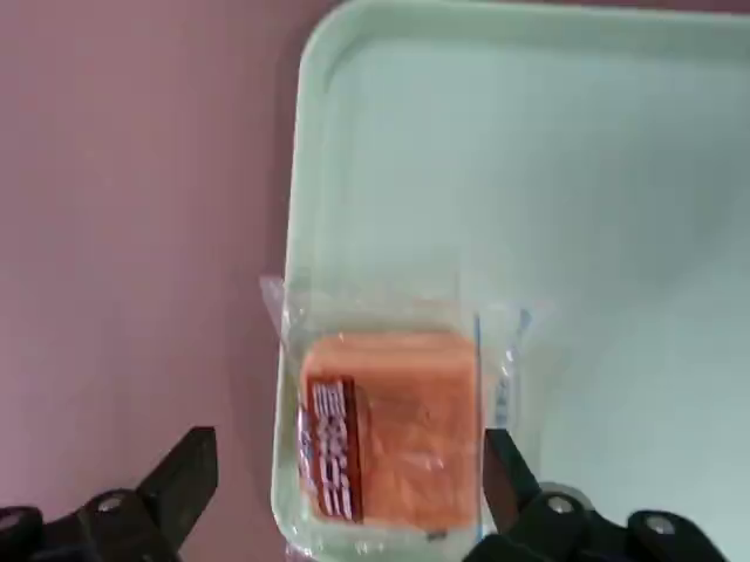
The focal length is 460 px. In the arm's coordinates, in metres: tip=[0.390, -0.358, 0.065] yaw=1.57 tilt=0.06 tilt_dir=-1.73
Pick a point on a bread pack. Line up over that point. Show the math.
Bread pack: at (393, 427)
Spot straight below the gripper: (357, 418)
Gap right in the picture ≈ 0.013 m
Gap up in the picture ≈ -0.004 m
Picture right, in the arm's axes = (cos(yaw), sin(yaw)) = (cos(1.57), sin(1.57)) = (0.001, 1.000)
Picture up, in the arm's axes = (-sin(yaw), cos(yaw)) = (-1.000, 0.001)
Move = gap right × picture right + gap up × picture up = 0.013 × (0.001, 1.000) + (-0.004) × (-1.000, 0.001) = (0.004, 0.013) m
Target = tip + move = (0.390, -0.358) + (0.004, 0.013) = (0.394, -0.345) m
Distance to move = √(0.004² + 0.013²) = 0.014 m
Already lined up (within 0.02 m)? 0.014 < 0.02, so yes
